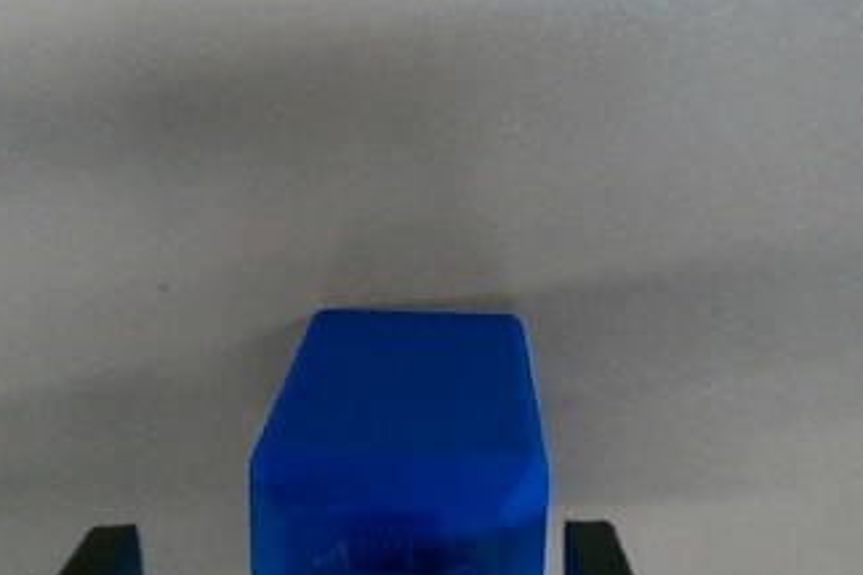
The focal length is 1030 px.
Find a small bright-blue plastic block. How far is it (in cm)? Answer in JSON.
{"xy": [398, 459], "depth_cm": 15.2}
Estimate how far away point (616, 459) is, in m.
0.23
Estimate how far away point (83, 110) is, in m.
0.22
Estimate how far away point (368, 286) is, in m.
0.22
